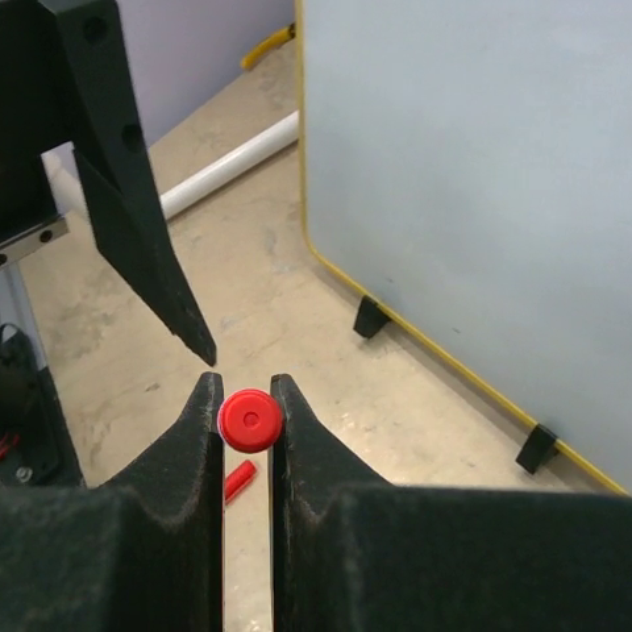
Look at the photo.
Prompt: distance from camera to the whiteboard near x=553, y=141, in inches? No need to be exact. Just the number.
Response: 10

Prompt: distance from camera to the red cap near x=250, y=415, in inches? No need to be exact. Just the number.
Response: 4

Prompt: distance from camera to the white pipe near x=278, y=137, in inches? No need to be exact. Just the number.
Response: 23

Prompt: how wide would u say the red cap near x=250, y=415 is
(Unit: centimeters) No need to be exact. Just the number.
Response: 1

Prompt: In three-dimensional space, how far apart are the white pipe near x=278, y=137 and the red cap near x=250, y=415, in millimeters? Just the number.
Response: 534

